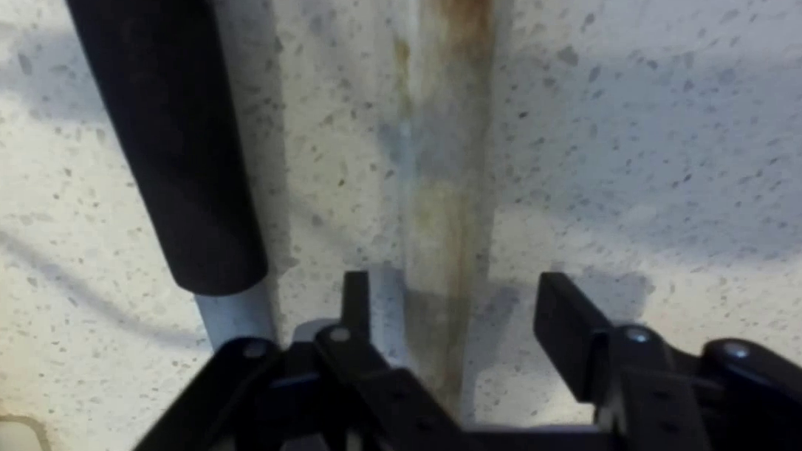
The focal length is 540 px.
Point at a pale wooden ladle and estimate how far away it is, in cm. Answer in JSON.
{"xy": [444, 192], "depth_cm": 14.7}
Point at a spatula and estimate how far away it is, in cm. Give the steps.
Location: (171, 147)
Edge pixels: (131, 170), (237, 134)
Apparent span = sqrt((237 - 131)**2 + (170 - 134)**2) = 112 px
Actual span ~ 2.6 cm
Distance = focal length * actual span / apparent span = 540 * 2.6 / 112 = 12.5 cm
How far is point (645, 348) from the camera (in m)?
0.118
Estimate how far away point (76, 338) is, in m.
0.173
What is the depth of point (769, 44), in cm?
14.4
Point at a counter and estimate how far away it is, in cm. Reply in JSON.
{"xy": [725, 22], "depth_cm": 13.9}
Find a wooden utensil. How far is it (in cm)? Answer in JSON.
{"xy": [441, 222], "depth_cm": 15.3}
